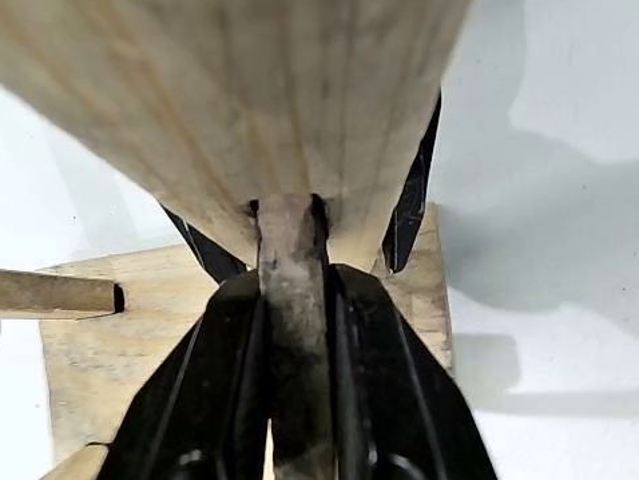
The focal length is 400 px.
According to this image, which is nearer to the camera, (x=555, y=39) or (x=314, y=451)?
(x=314, y=451)

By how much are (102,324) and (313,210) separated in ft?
0.66

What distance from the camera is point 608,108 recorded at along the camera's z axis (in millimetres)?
165

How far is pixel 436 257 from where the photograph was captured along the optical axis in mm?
180

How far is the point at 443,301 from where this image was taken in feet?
0.59

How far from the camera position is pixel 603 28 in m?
0.17

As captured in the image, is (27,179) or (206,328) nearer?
(206,328)

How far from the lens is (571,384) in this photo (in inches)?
6.47

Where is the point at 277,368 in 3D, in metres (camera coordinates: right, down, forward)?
(-0.008, 0.025, 0.077)

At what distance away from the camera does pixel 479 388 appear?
17.4cm

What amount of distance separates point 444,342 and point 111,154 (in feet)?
0.51

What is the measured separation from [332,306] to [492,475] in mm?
39

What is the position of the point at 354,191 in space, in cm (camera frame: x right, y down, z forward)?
(0.8, -1.0, 8.7)

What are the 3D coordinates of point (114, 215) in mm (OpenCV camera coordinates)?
(-119, -14, 234)

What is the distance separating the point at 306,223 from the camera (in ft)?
0.27

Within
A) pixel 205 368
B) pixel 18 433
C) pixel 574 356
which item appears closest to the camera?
pixel 205 368

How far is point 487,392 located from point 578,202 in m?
0.09

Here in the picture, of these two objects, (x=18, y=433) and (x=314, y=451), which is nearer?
(x=314, y=451)

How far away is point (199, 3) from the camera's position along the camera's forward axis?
0.149ft

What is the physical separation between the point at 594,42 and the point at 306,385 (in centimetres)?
17.8

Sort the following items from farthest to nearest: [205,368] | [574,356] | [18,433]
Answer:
1. [18,433]
2. [574,356]
3. [205,368]

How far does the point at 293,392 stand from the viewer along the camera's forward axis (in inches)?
3.00

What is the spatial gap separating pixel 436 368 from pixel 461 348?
126 mm
